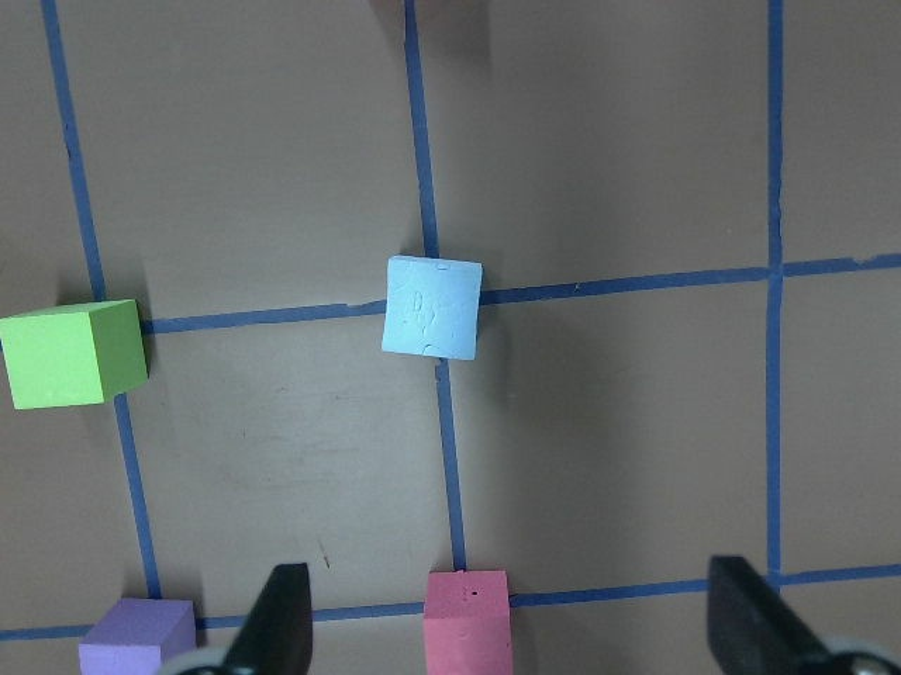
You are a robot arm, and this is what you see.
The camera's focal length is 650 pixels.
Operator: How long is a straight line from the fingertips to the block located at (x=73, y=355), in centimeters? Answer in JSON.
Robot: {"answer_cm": 35.8}
